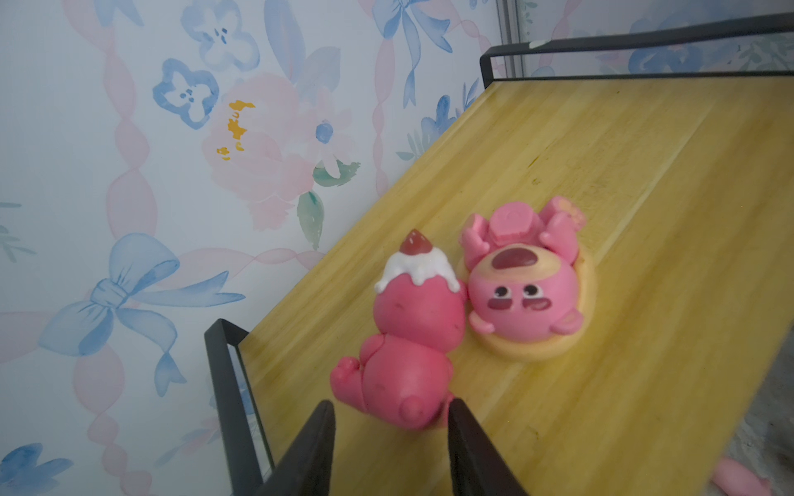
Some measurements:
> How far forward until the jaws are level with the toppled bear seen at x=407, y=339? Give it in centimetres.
Something like 1.3 cm.
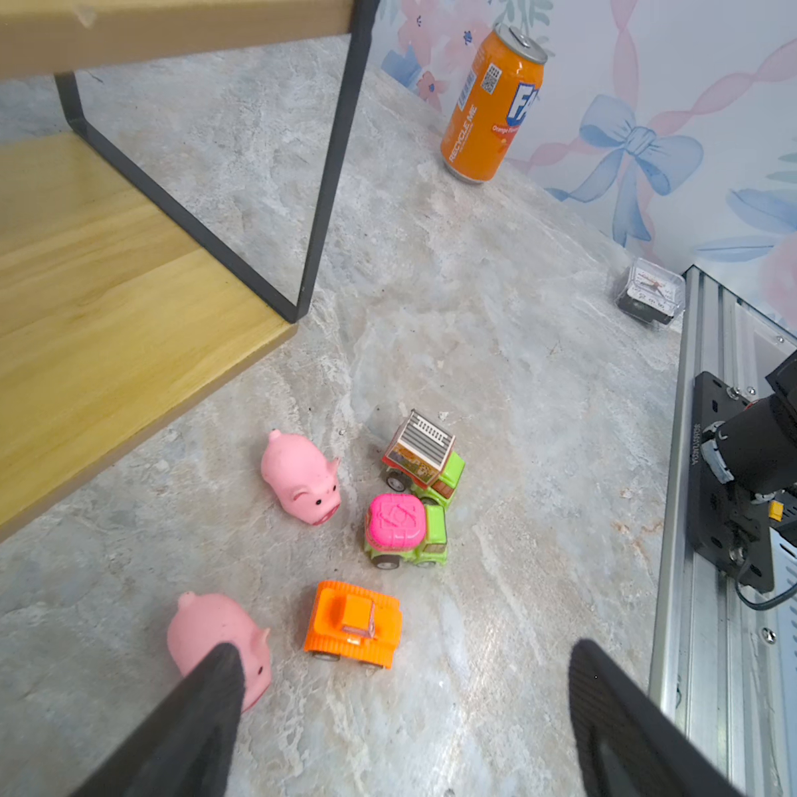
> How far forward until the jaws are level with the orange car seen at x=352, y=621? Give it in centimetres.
Something like 7.1 cm.
